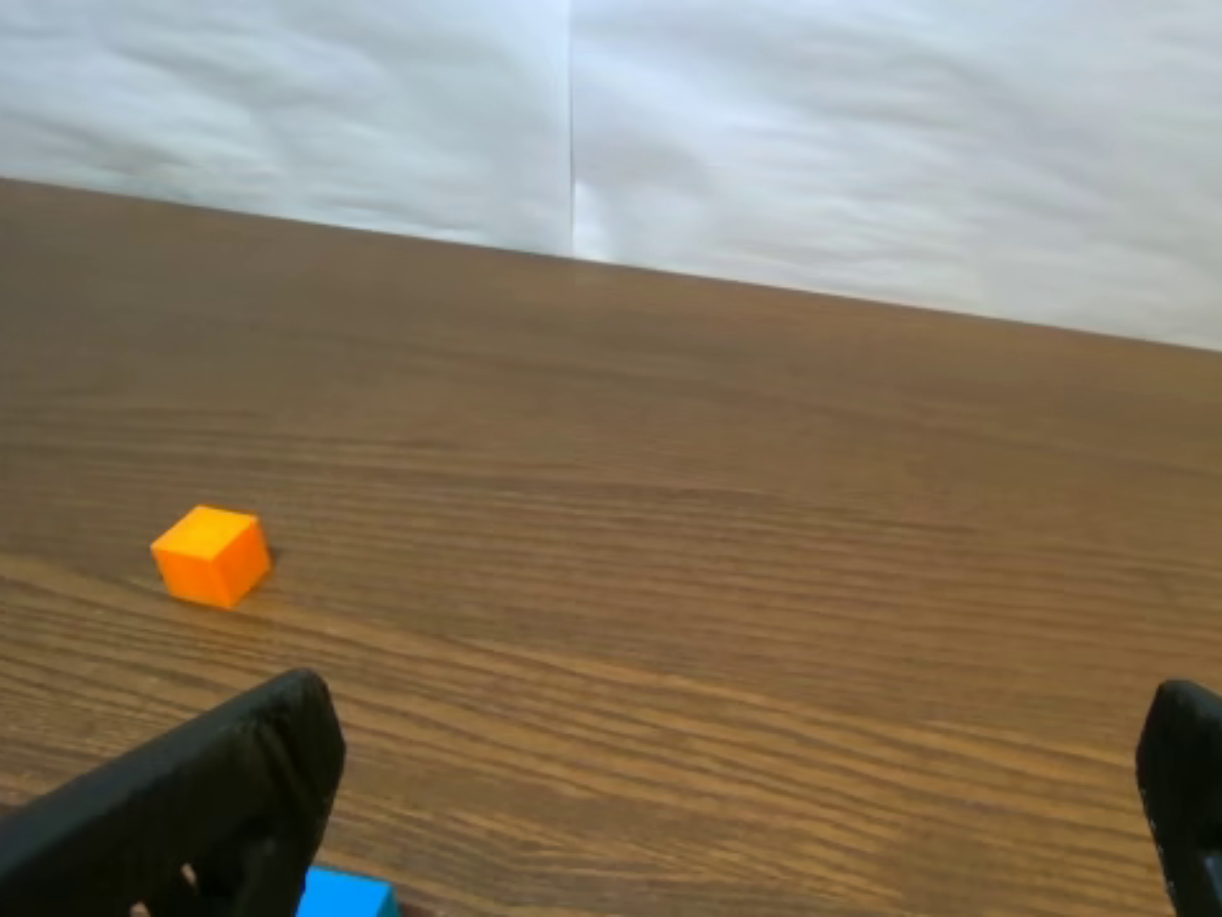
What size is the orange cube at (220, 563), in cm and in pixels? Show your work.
Actual span ≈ 3.7 cm
Opposite edges: (181, 523), (247, 590)
Apparent span = sqrt((247 - 181)^2 + (590 - 523)^2) = 94 px
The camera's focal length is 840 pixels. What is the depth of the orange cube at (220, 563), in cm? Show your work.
Distance = focal length * actual span / apparent span = 840 * 3.7 / 94 = 33.1 cm
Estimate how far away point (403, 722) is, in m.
0.29
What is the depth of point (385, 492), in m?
0.40
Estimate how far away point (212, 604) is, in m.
0.33
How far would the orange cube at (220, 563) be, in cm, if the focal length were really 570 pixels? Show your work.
Distance = focal length * actual span / apparent span = 570 * 3.7 / 94 = 22.4 cm
